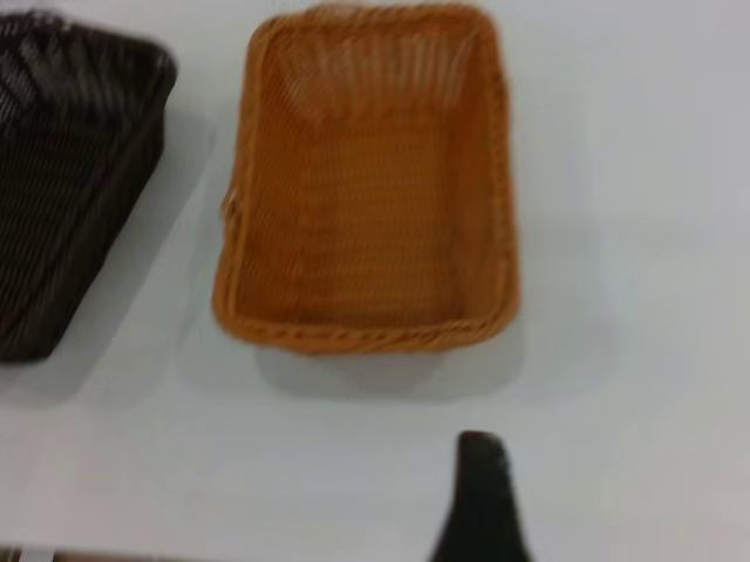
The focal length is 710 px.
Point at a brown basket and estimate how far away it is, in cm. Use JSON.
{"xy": [370, 233], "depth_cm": 55.0}
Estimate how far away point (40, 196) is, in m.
0.600
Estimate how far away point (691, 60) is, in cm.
58.1
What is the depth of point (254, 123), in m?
0.515
